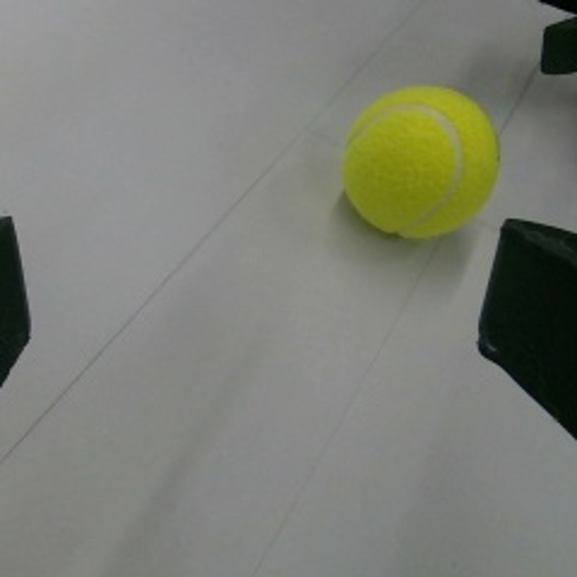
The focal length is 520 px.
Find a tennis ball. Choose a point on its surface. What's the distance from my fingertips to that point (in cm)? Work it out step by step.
Where the fingertips would meet: at (244, 266), depth ≈ 10.8 cm
Tennis ball: at (421, 162), depth ≈ 20.7 cm
Forward = object depth - fingertip depth = 20.7 - 10.8 = 9.9 cm
Right of the fingertips ≈ 7.5 cm
Down from the fingertips ≈ -4.6 cm
Distance = √(forward² + right² + down²) = √(9.9² + 7.5² + (-4.6)²) = 13.2 cm
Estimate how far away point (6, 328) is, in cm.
8.8
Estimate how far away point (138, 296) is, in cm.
22.1
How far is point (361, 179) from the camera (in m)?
0.23
